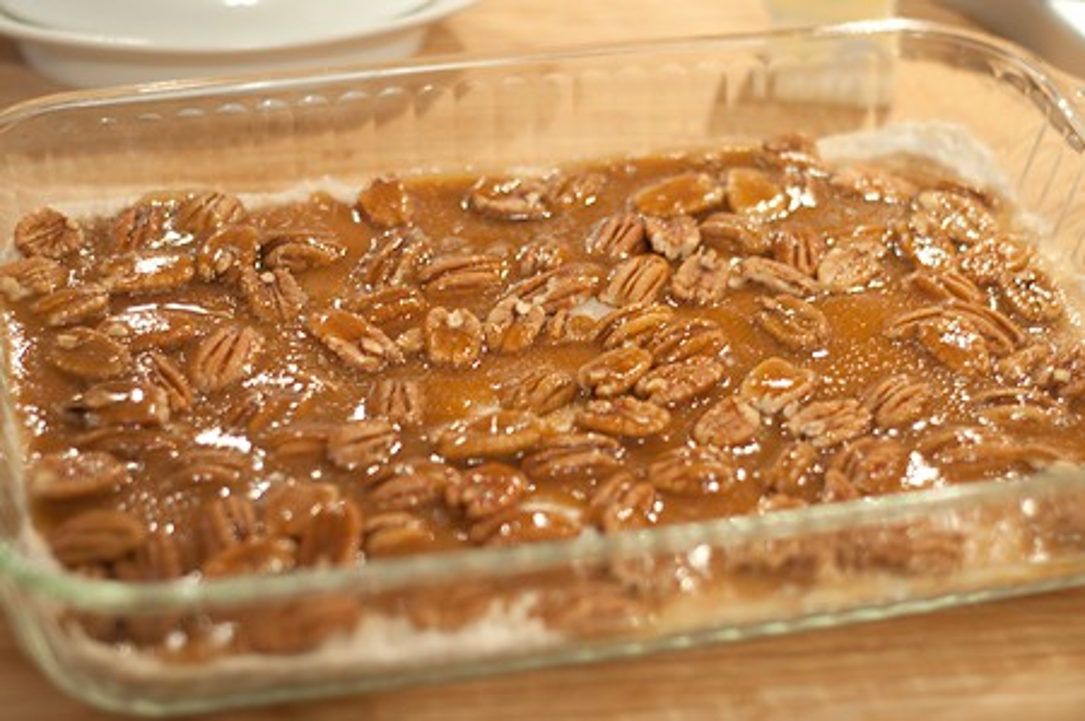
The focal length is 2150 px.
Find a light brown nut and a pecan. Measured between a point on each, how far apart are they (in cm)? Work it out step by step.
Light brown nut: at (526, 524), depth ~ 60.3 cm
Pecan: at (490, 435), depth ~ 63.1 cm
Gap across the image ~ 2.6 cm
Depth gap = 63.1 - 60.3 = 2.8 cm
Distance = sqrt(gap across the image**2 + depth gap**2) = sqrt(2.6**2 + 2.8**2) = 3.8 cm
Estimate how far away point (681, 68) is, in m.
0.80
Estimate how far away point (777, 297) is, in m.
0.70
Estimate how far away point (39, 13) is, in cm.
78.0
